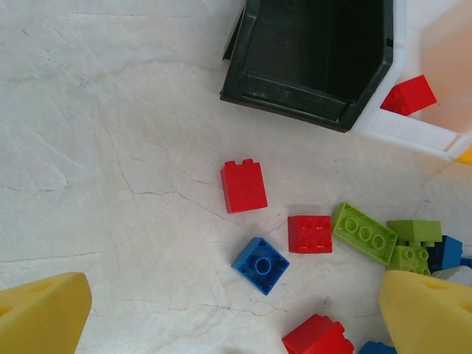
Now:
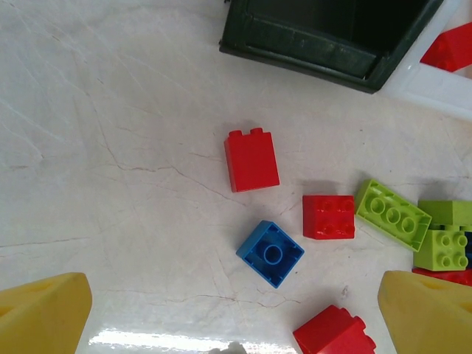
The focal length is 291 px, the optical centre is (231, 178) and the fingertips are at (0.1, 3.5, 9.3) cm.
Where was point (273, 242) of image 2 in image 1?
[263, 255]
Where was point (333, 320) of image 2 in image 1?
[317, 326]
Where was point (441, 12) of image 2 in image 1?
[392, 70]
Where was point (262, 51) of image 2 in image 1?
[254, 99]
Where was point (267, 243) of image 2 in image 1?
[258, 256]
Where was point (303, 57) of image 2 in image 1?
[287, 104]
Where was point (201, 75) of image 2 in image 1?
[202, 116]
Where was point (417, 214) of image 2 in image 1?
[385, 232]
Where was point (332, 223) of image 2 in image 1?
[312, 239]
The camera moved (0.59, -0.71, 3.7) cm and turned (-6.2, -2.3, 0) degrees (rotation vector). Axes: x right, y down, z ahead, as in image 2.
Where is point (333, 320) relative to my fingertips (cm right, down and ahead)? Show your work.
Match in image 1: (317, 326)
Lens distortion: small
Without the rotation = (317, 326) rotated by (6.2, 2.3, 0) degrees = (325, 290)
Shift in y = 290 - 320 = -30 px
Pixels from centre = 290 - 178 = 112 px
Depth = (focal length × move down - pixels from centre × move ahead) / shift = (291 × (-0.71) - 112 × 3.7) / (-30) = (-206.61 - 414.4) / (-30) = -621.01 / (-30) = 20.7 cm
Right of the camera ≈ 7.3 cm
Down from the camera ≈ 10.3 cm
Offset = (right, down, depth) - fingertips = (7.3, 10.3, 20.7) - (0.1, 3.5, 9.3) = (7.2, 6.8, 11.4) cm
Between the fingers? no
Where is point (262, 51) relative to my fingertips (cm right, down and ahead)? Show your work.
Match in image 1: (254, 99)
Lens distortion: small, but the shift is too small to rely on once the turn is undone
Estimated depth ≈ 19.0 cm
Right of the camera = (x - centre x) × depth / focal length = (262 - 231) × 19.0 / 291 = 2.0 cm
Down from the camera = (y - centre y) × depth / focal length = (51 - 178) × 19.0 / 291 = -8.3 cm
Offset = (right, down, depth) - fingertips = (2.0, -8.3, 19.0) - (0.1, 3.5, 9.3) = (1.9, -11.8, 9.7) cm
Between the fingers? no
